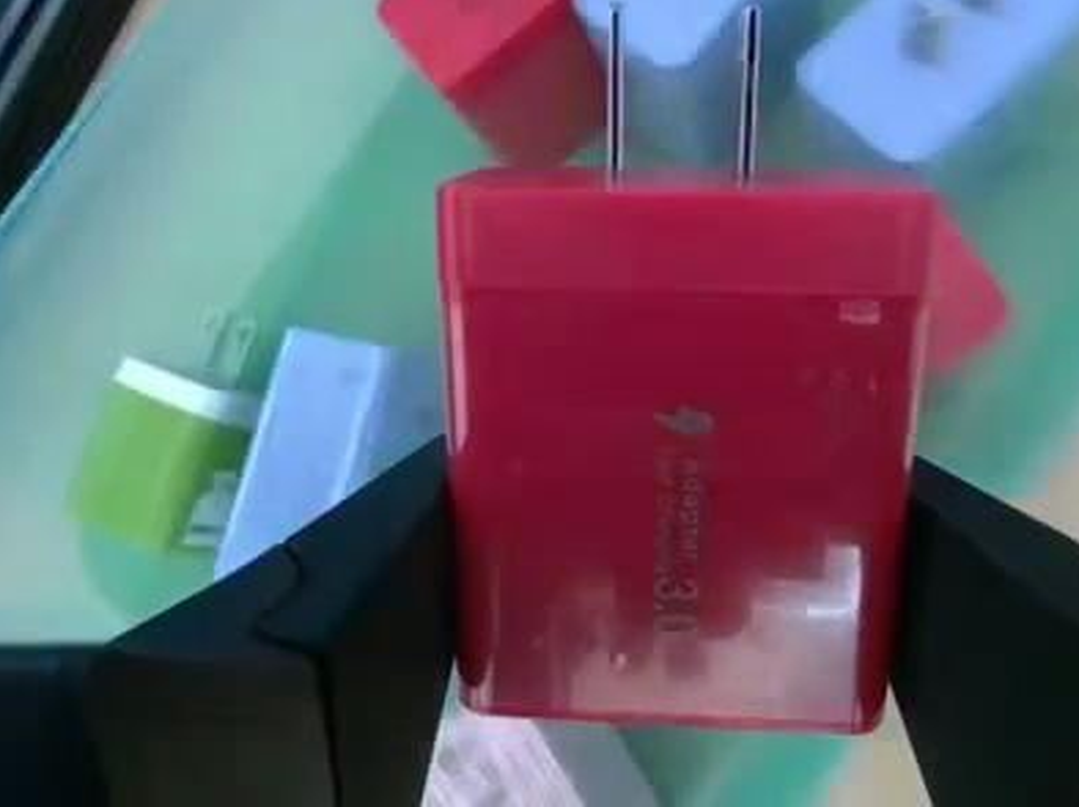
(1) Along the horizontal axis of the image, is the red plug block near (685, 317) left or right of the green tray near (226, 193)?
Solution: right
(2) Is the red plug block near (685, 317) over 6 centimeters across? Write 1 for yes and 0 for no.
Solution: 0
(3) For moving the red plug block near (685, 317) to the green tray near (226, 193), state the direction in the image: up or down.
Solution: up
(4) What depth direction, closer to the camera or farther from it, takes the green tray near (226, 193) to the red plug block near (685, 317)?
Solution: closer
